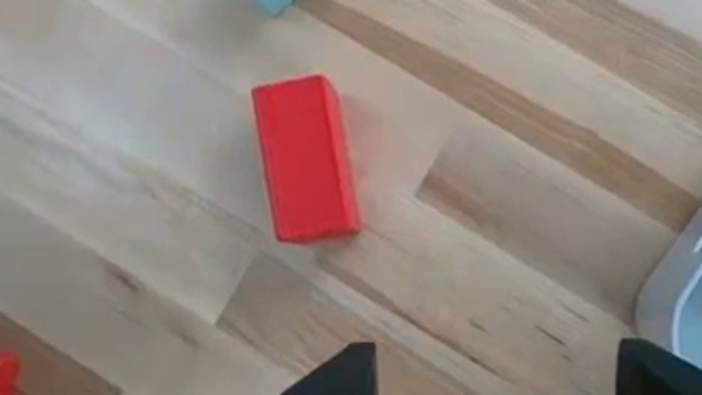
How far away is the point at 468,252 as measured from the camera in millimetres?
285

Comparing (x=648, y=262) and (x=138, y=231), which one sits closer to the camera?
(x=648, y=262)

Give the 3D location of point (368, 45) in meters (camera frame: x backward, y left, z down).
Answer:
(-0.302, -0.009, -0.065)

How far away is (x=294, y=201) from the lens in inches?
10.50

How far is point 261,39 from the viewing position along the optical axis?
1.015 feet

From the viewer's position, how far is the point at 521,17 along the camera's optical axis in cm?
29.3

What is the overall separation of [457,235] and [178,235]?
4.71 inches

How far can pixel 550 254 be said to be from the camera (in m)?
0.279

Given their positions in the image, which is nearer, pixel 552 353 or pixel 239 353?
pixel 552 353

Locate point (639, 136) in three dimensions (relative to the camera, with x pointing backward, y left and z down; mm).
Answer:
(-279, -122, -26)

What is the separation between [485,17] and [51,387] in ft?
0.802

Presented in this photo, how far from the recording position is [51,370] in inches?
12.03

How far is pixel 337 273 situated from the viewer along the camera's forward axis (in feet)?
0.958

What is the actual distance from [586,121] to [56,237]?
0.233 meters

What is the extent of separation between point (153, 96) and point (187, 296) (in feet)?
0.290

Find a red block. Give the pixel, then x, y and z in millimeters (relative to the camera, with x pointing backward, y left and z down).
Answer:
[305,155], at (-268, 16, -16)

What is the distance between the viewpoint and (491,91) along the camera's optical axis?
0.291m
